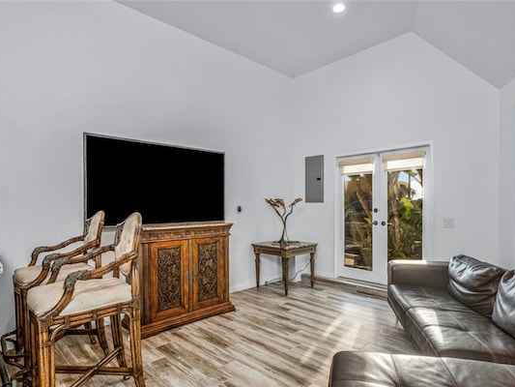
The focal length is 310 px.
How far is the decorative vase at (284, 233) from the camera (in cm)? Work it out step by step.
Edges: (285, 218), (281, 245)
Actual size ≈ 40.7 cm
Size in the image = √((285 - 281)² + (245 - 218)²) = 27 px
Distance from the camera = focal length × actual size / size in the image = 310 × 40.7 / 27 = 467.3 cm
